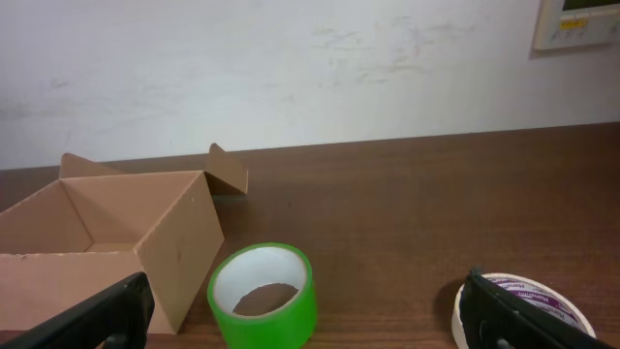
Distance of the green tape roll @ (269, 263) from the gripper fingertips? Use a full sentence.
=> The straight-line distance between the gripper tips and the green tape roll @ (269, 263) is 220 mm.
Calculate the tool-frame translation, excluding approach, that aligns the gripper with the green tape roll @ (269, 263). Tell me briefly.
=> Shift 37 mm left and 135 mm down.
